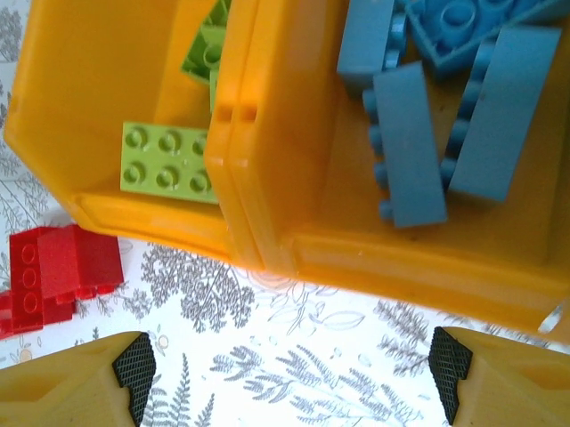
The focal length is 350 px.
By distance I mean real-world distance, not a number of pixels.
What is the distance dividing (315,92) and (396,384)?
136 millimetres

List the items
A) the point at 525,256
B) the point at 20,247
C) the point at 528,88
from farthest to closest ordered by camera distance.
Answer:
the point at 20,247 > the point at 525,256 > the point at 528,88

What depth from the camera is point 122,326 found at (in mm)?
220

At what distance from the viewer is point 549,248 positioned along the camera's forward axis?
13.9 cm

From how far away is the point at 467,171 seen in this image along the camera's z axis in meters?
0.126

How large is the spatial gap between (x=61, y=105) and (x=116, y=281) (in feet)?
0.357

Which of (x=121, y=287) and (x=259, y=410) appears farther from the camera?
(x=121, y=287)

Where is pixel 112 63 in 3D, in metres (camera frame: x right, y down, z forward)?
(-0.095, -0.081, 0.187)

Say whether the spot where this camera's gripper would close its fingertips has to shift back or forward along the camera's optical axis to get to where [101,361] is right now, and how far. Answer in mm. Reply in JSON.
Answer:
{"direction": "back", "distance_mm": 21}

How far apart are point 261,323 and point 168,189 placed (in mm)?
85

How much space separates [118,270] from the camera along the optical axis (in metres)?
0.222

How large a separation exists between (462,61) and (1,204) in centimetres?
33.8

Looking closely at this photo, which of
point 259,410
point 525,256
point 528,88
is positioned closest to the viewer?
point 528,88

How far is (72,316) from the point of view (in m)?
0.237

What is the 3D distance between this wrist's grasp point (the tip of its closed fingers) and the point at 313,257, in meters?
0.047

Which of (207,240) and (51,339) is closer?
(207,240)

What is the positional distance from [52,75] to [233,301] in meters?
0.142

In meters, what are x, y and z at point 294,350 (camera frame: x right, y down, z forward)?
(0.003, 0.070, 0.178)

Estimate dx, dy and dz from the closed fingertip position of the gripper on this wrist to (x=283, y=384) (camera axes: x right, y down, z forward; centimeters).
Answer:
(-0.3, 5.3, 8.5)

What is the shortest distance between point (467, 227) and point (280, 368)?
11.4cm

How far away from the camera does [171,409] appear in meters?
0.201

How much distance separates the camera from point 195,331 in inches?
7.90

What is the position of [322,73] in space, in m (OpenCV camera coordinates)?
(0.015, -0.059, 0.147)

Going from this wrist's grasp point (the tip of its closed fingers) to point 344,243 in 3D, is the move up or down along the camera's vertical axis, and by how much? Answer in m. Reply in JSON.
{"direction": "up", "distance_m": 0.025}

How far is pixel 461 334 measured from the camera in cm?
8.3

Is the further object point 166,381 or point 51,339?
point 51,339

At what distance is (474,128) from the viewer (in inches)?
5.00
